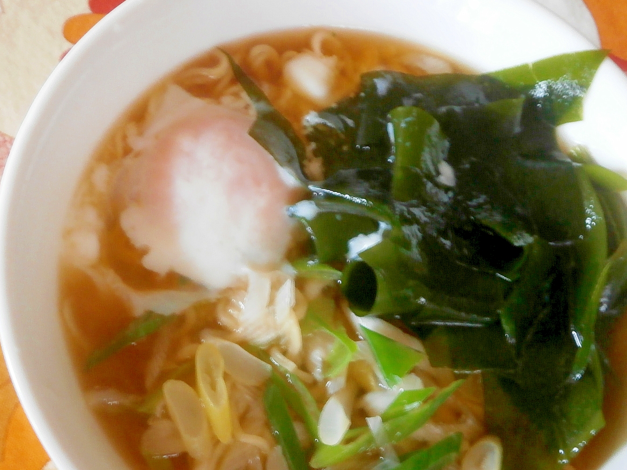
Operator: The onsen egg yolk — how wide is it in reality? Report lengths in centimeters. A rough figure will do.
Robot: Measured across, the onsen egg yolk comes to 5 cm.
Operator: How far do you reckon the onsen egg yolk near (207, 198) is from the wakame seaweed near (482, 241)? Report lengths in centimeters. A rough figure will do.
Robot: The segment joining the onsen egg yolk near (207, 198) and the wakame seaweed near (482, 241) has a length of 7 cm.
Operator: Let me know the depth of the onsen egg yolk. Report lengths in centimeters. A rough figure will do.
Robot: The distance between the lens and the onsen egg yolk is 22 cm.
